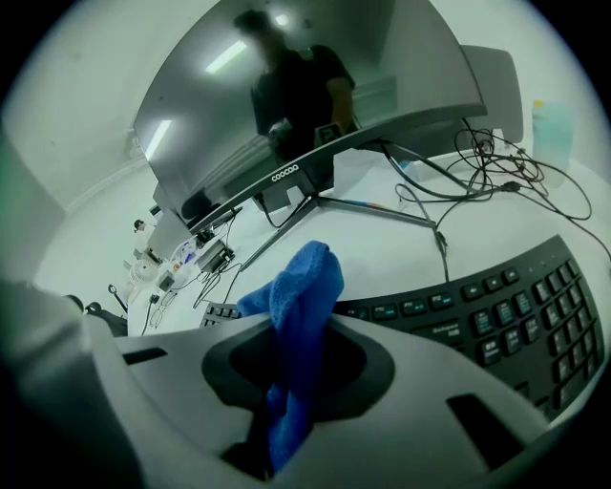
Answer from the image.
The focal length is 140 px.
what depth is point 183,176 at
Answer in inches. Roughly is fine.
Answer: About 9 in.
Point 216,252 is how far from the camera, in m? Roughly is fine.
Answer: About 0.32 m.
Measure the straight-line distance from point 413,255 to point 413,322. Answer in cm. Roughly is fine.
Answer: About 8 cm.
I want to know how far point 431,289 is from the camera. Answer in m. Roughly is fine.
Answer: About 0.08 m.
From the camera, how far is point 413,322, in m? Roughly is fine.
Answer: About 0.07 m.
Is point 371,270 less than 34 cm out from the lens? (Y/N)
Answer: Y.
